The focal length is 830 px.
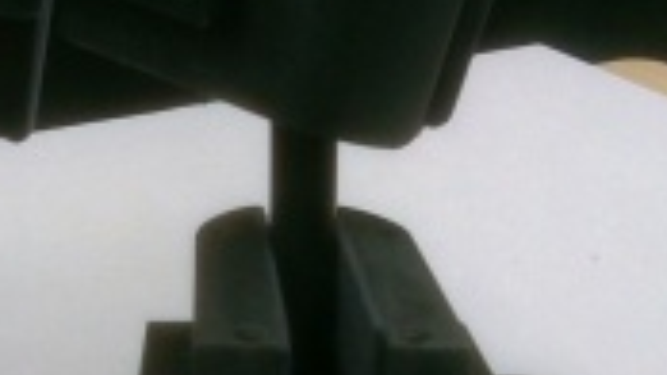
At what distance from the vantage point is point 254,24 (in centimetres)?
9.4

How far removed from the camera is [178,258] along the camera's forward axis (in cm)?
34.5

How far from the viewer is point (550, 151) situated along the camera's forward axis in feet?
1.467

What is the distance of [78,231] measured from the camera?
14.23 inches

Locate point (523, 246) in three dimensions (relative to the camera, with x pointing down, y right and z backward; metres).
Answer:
(0.025, 0.077, -0.360)

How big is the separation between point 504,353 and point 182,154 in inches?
8.25

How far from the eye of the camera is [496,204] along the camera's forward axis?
0.392 meters

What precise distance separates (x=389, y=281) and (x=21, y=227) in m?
0.317

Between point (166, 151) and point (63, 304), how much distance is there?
0.145 m

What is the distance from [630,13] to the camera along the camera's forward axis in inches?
45.95

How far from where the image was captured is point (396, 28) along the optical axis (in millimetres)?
93

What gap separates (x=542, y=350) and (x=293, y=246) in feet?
0.750

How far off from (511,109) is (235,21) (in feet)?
1.368

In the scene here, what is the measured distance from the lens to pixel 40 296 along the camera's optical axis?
0.316 m

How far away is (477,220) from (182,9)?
0.984ft

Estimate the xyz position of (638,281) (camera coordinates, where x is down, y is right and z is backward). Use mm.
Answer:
(37, 116, -339)

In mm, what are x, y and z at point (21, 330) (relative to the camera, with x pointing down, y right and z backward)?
(54, -117, -296)

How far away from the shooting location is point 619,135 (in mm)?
465
